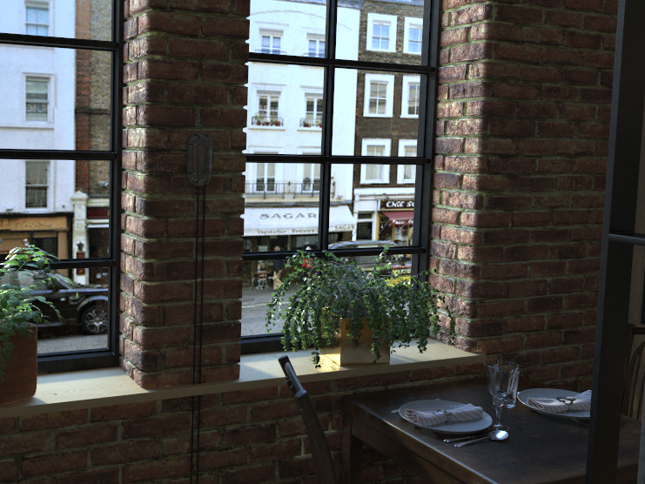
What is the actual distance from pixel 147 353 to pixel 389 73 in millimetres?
1377

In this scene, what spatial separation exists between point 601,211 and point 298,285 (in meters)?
1.22

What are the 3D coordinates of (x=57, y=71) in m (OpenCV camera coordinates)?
(-0.81, -0.52, 2.25)

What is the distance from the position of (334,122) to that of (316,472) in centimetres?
120

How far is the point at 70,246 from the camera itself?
7.66ft

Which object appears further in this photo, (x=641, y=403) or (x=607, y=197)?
(x=641, y=403)

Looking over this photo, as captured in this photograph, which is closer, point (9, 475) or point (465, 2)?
point (9, 475)

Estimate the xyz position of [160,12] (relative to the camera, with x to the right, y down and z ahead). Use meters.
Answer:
(-0.45, -0.64, 2.10)

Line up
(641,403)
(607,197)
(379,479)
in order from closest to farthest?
(607,197)
(379,479)
(641,403)

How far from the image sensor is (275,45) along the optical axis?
2613 millimetres

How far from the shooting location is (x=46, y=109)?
224 centimetres

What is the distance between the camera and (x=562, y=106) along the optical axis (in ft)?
9.57

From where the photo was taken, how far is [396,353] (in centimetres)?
277

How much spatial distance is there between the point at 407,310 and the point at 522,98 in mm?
853

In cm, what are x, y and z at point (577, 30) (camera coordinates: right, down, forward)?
(93, -78, 293)

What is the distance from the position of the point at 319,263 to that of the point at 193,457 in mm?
842

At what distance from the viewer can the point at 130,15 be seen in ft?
7.37

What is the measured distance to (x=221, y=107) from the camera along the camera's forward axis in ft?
7.35

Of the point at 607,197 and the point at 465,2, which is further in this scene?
the point at 465,2

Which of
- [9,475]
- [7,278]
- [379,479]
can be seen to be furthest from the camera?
[379,479]

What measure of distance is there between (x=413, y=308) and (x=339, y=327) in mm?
252

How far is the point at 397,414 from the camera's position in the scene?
2.42 meters

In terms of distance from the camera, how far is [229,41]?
2228 mm
